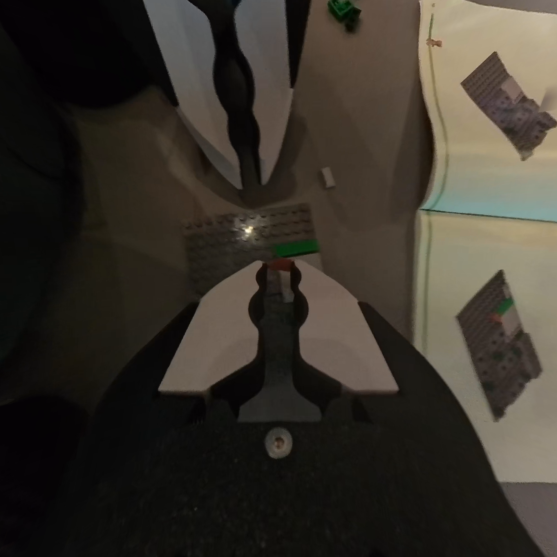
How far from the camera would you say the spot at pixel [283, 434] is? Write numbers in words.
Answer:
Two inches
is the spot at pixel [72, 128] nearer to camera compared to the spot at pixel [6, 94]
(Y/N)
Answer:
N
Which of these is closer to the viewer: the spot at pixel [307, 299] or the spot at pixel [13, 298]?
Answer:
The spot at pixel [307, 299]
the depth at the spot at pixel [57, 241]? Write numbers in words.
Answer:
Seven inches
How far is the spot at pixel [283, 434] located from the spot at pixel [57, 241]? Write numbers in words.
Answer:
Eight inches
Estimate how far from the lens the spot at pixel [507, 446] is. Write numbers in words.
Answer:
Seven inches
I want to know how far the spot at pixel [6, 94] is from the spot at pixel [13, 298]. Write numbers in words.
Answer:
Five inches
